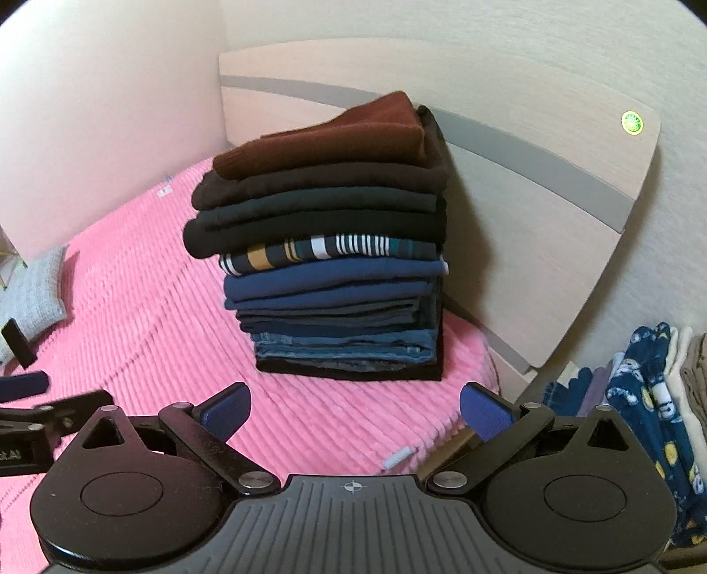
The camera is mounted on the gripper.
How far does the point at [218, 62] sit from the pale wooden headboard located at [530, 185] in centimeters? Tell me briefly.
~147.5 centimeters
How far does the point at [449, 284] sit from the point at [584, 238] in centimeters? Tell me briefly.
~32.5 centimeters
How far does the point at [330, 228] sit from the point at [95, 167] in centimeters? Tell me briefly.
~141.7 centimeters
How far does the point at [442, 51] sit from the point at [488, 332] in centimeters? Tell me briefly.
~55.4 centimeters
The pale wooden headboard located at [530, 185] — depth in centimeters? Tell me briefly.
43.5 centimeters from the camera.
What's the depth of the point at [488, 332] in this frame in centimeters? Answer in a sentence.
The depth is 65.4 centimeters.
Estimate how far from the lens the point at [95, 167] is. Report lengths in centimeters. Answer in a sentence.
It's about 105.7 centimeters away.
